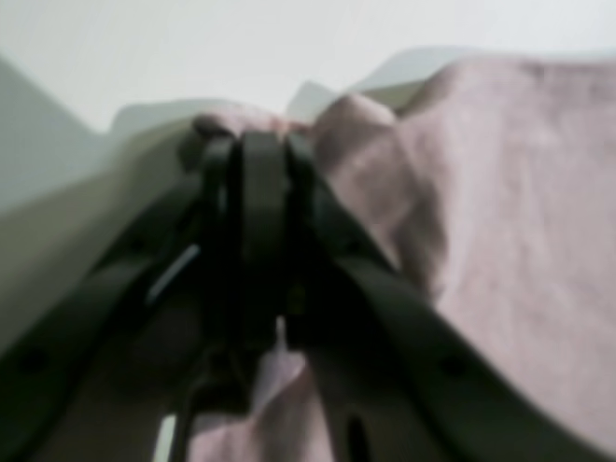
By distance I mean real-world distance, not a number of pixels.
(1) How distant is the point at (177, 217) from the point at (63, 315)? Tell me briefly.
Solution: The distance is about 1.1in.
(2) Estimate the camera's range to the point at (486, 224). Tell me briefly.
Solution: Maybe 6.1in.
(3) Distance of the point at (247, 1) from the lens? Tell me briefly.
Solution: 4.8in, roughly.
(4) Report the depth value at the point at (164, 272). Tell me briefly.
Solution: 3.2in, roughly.
